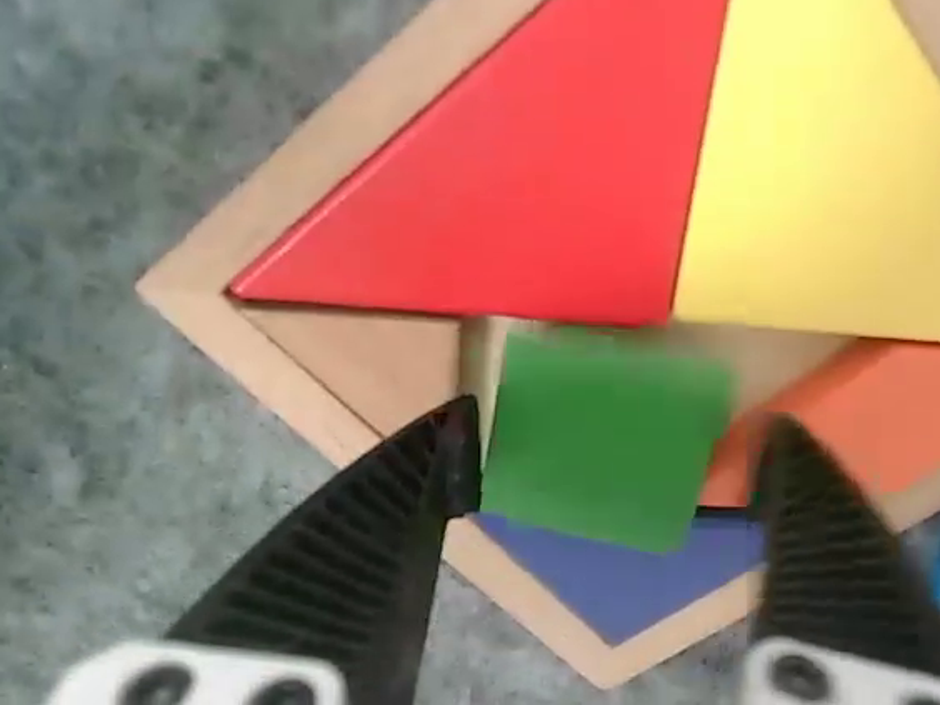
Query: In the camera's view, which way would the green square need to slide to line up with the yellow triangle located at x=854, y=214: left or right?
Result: right
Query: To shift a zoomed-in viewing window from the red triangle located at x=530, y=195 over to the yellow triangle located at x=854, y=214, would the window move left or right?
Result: right
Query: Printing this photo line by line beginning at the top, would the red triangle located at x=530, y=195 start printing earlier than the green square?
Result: yes
